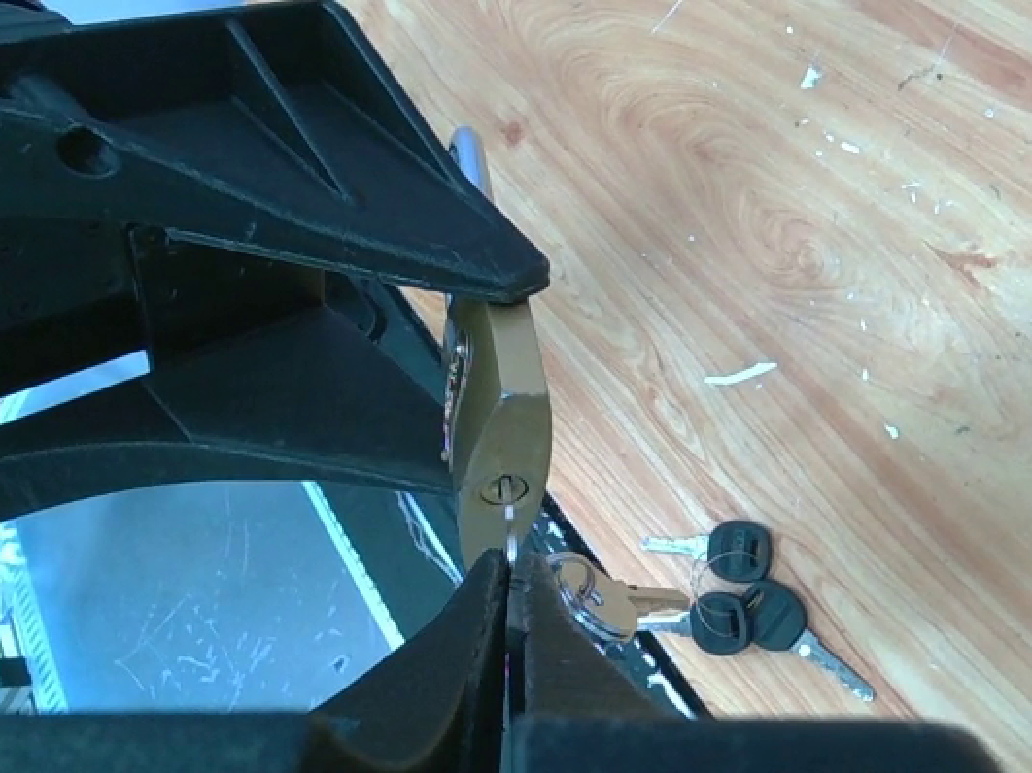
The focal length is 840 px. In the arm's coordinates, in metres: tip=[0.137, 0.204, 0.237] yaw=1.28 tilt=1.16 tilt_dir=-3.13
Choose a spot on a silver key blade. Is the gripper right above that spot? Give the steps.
Silver key blade: pixel (807, 649)
Going straight down, the gripper lands at: (861, 605)
Error right in the image ≈ -0.023 m
Error up in the image ≈ -0.017 m
Image right, in the arm's axes = (cos(yaw), sin(yaw)) = (cos(1.28), sin(1.28)) = (0.287, 0.958)
Image up, in the arm's axes = (-sin(yaw), cos(yaw)) = (-0.958, 0.287)
Move = error right · image right + error up · image up = -0.023 · (0.287, 0.958) + (-0.017) · (-0.958, 0.287) = (0.010, -0.027) m
New position = tip + move = (0.137, 0.204) + (0.010, -0.027) = (0.147, 0.177) m
Distance to move = √(0.010² + (-0.027)²) = 0.029 m
Lined up (within 0.02 m)? 0.029 ≥ 0.02, so no
